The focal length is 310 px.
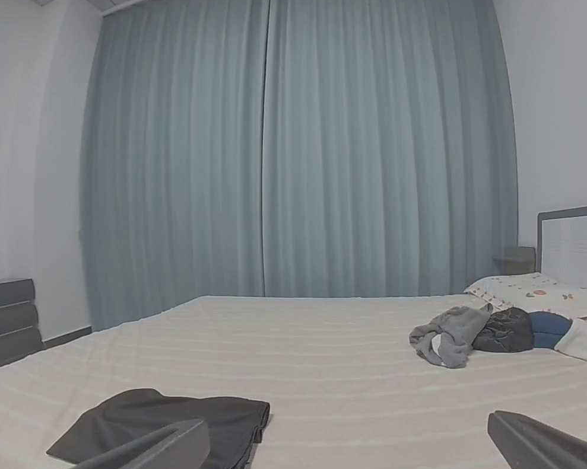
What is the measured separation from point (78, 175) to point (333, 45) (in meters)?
2.194

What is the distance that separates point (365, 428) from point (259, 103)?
202.3 centimetres

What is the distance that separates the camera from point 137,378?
64.2 cm

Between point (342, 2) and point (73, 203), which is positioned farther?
point (73, 203)

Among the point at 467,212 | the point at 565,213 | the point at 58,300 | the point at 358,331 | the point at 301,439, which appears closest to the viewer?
the point at 301,439

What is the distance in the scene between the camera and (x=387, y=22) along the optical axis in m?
1.886

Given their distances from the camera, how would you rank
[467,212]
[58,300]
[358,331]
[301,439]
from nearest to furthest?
[301,439] → [358,331] → [467,212] → [58,300]

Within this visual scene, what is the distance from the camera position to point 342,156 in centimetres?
190.3

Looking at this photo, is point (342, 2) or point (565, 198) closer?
point (565, 198)

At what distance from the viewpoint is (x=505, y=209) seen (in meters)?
1.704

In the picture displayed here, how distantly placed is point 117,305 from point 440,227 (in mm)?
2397

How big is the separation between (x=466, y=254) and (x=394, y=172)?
0.696 meters

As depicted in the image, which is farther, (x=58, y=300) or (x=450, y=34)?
(x=58, y=300)

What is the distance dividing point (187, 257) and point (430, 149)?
174.3cm

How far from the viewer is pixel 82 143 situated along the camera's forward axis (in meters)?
2.347

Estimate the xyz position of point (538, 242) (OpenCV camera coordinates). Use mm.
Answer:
(1361, 16, 1405)

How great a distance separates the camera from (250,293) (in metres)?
1.990

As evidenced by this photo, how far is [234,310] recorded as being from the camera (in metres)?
1.398

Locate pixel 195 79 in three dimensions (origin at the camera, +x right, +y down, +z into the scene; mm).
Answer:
(-731, -1129, 2143)

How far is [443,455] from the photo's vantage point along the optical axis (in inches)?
12.97

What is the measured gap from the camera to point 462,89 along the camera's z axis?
5.821 ft

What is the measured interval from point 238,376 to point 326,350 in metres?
0.261

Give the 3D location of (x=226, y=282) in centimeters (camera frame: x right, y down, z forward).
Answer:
(-44.7, 31.2, 202.9)
